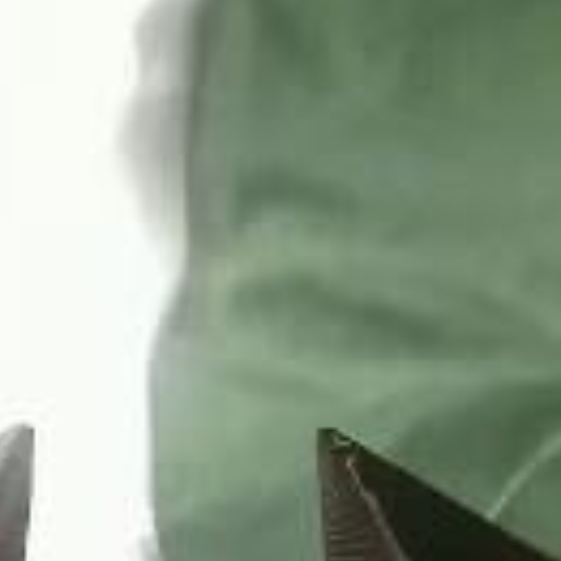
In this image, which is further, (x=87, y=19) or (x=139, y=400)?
(x=139, y=400)

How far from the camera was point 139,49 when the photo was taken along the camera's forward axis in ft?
0.594

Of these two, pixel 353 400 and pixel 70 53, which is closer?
pixel 70 53

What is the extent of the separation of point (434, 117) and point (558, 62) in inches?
1.30

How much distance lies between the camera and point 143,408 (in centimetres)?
24.2

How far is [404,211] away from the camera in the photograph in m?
0.244

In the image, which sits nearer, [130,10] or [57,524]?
[130,10]

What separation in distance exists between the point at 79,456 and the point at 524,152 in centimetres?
12.9

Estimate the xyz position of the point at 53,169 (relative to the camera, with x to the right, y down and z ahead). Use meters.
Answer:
(-0.042, -0.021, 0.188)

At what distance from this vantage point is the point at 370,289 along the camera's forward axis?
10.07 inches

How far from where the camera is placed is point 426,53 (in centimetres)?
21.7

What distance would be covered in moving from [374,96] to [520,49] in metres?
0.037

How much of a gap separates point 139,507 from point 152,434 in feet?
0.091

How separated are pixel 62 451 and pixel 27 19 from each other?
0.360 ft

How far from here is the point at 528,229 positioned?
272 mm

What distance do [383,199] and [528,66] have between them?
4.3cm

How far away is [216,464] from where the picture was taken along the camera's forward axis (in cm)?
27.1

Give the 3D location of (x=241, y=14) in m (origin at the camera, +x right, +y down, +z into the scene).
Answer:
(-0.007, -0.048, 0.188)

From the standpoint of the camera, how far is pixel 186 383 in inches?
9.61

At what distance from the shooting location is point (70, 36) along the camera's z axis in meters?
0.173

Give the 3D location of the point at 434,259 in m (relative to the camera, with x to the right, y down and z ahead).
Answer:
(0.038, -0.005, 0.261)
